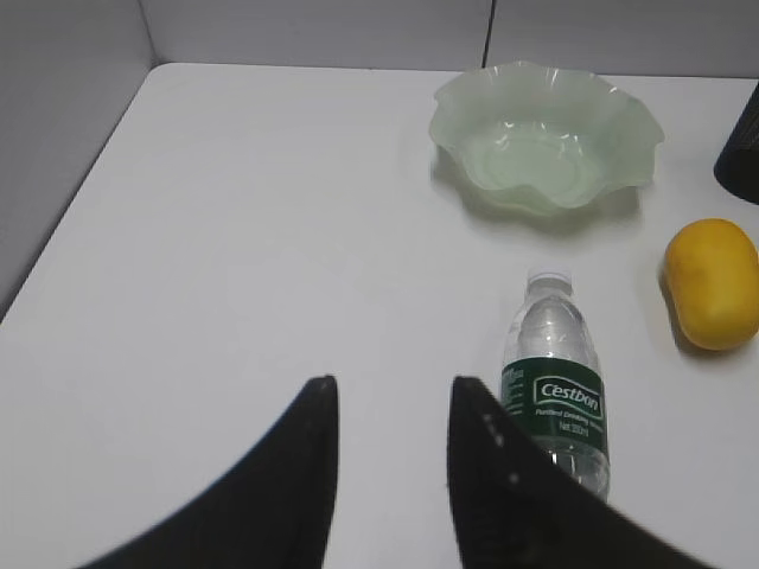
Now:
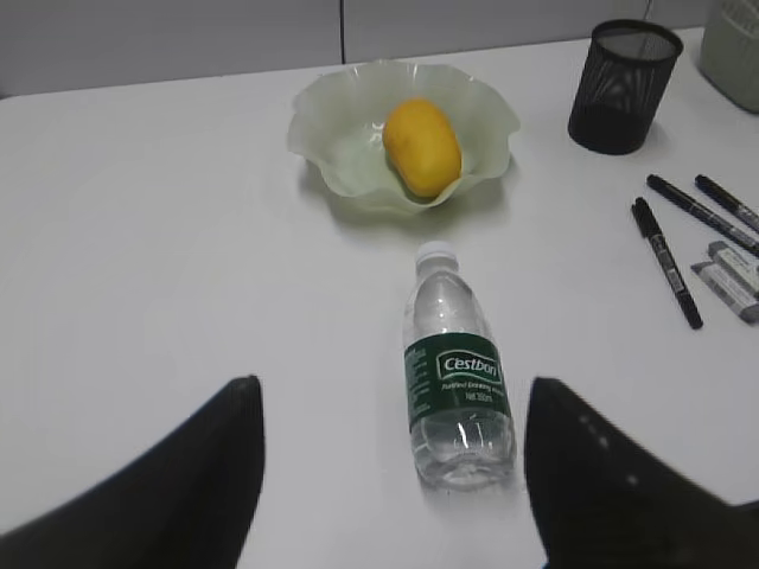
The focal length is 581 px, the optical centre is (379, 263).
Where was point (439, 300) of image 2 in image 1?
[547, 323]
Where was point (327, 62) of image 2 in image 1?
[467, 66]
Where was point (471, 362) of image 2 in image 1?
[570, 391]
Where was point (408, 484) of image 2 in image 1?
hidden
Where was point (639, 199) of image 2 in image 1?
out of view
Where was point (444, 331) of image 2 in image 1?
[548, 355]
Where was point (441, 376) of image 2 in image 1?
[537, 400]
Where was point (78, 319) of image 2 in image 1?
[202, 275]
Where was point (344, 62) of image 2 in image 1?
[484, 66]
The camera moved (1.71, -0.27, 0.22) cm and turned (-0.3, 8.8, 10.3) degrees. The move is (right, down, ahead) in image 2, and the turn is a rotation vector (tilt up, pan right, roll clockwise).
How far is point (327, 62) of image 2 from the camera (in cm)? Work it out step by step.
In image 1: (467, 66)
Lens distortion: small
Corrected for the turn = (467, 66) rotated by (0.3, -8.8, -10.3) degrees = (341, 59)
Parallax in x = 341 - 327 = 14 px
Pixels from centre = 341 - 379 = -38 px
Depth = (focal length · move right - pixels from centre · move ahead) / parallax = (581 · 1.71 - (-38) · 0.22) / 14 = (993.51 - (-8.36)) / 14 = 1001.87 / 14 = 71.6 cm
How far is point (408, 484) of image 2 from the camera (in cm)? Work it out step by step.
In image 1: hidden, so can't triangulate
Estimated depth ≈ 35.6 cm
